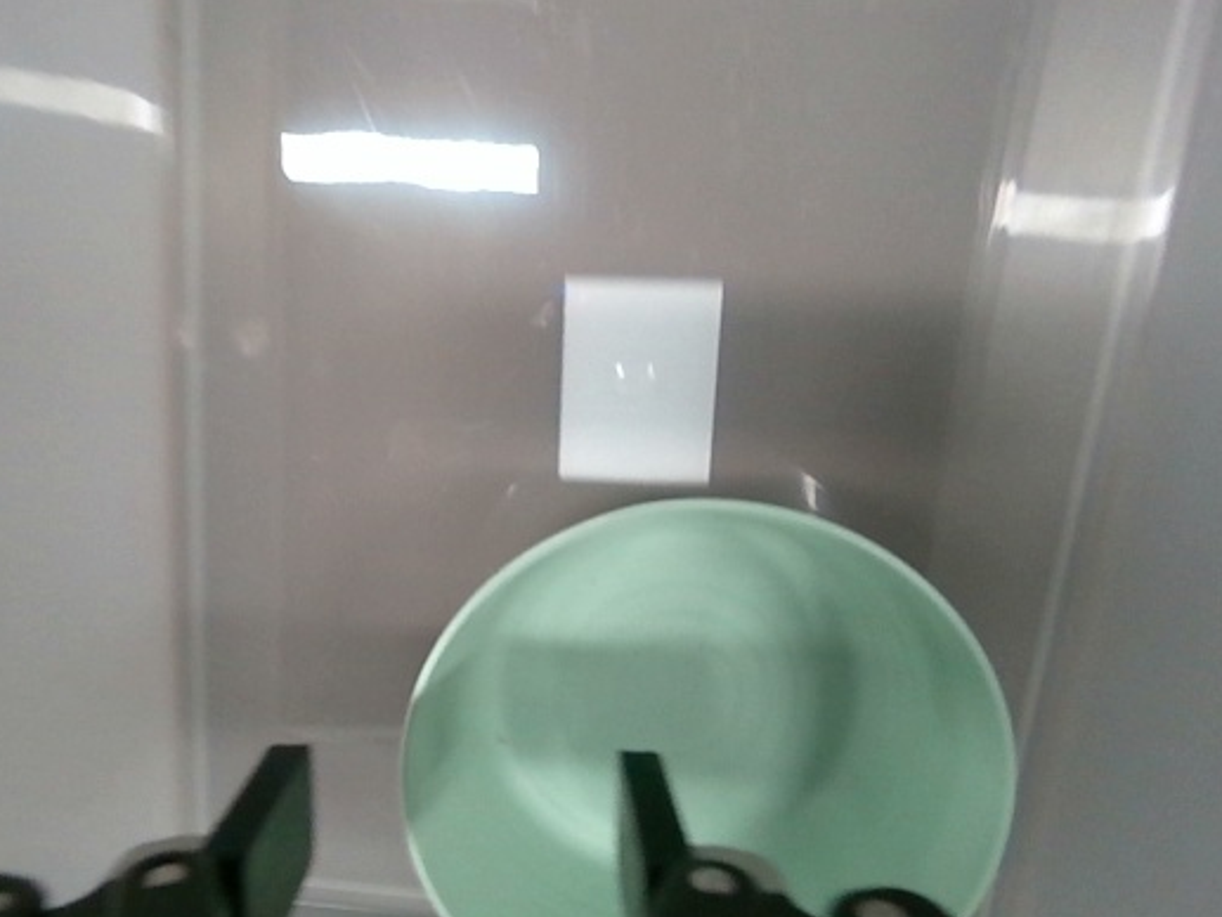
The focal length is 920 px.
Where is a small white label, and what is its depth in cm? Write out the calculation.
Location: (641, 336)
Edge pixels: (636, 481), (644, 278)
Size in the image = √((644 - 636)² + (481 - 278)²) = 203 px
Physical size ≈ 4.7 cm
Depth = focal length · physical size / size in the image = 920 · 4.7 / 203 = 21.3 cm
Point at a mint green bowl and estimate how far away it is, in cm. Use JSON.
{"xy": [814, 698], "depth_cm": 22.2}
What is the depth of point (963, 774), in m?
0.19
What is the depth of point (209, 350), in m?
0.21
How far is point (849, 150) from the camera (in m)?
0.20
